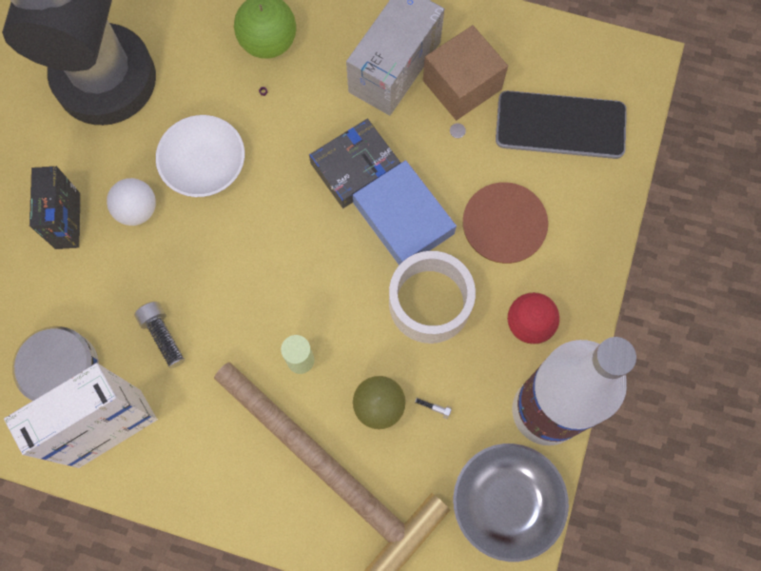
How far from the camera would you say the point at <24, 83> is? 42.7 inches
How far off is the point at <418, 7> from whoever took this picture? 40.5 inches
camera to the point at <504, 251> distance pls 40.2 inches
